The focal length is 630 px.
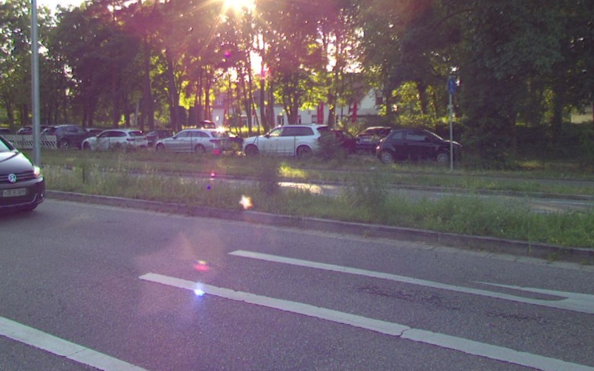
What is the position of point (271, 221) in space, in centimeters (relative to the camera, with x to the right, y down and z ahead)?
(-38, 49, 912)

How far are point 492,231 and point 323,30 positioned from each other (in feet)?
128

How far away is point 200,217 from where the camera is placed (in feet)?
32.3

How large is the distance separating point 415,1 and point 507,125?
21.8 ft

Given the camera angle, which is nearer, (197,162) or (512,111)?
(512,111)

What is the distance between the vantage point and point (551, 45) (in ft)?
66.6

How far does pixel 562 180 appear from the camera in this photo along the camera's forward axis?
2103cm

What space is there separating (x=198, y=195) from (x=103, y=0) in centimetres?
4482

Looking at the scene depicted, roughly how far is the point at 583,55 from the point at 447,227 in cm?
1665

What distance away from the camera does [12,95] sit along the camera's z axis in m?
64.2

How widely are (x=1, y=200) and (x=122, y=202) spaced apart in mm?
2130

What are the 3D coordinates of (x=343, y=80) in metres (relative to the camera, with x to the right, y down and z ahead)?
(3.52, -7.82, 48.46)

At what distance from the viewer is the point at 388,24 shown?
3523 cm

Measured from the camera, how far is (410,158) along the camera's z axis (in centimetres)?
2662

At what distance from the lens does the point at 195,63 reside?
44847mm

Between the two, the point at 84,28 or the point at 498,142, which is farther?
the point at 84,28

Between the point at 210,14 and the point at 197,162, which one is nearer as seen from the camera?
the point at 197,162

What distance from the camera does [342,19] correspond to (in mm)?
46242

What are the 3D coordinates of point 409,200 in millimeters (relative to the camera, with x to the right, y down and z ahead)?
(1604, 196, 9549)

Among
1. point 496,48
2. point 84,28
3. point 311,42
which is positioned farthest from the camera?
point 84,28

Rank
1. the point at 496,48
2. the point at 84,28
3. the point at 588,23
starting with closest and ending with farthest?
the point at 588,23
the point at 496,48
the point at 84,28

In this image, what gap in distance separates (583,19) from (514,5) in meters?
3.79

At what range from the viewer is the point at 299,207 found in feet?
30.6
